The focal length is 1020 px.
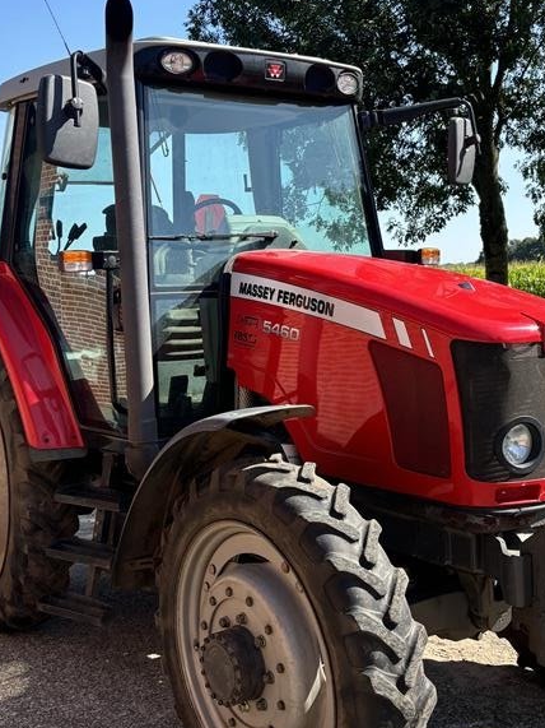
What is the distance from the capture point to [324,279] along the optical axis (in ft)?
11.8

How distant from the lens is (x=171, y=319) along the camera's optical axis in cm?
400

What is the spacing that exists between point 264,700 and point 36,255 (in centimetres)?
253

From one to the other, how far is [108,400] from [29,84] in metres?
1.58

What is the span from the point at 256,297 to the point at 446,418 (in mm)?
958

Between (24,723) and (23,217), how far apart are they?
230 centimetres

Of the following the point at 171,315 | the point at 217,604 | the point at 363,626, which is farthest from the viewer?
the point at 171,315

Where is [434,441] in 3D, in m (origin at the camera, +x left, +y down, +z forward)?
(-0.53, 0.25, 3.33)

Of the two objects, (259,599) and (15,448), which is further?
(15,448)

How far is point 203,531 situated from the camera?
334 cm

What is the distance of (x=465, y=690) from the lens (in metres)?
4.23

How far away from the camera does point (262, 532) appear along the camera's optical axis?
3090 mm

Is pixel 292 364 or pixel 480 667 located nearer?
pixel 292 364

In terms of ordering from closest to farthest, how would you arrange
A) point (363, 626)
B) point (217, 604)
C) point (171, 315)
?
1. point (363, 626)
2. point (217, 604)
3. point (171, 315)

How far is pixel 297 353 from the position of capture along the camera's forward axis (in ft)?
12.1

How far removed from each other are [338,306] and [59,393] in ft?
5.20

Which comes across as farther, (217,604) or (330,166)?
(330,166)

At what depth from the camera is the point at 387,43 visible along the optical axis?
14.5 metres

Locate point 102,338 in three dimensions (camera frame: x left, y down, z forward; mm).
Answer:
(719, -109, 4333)

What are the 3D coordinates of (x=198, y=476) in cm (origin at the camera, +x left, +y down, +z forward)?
(26, 39, 356)

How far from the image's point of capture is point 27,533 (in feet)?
15.1

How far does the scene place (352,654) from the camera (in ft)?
9.16

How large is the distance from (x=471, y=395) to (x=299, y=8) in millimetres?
12506
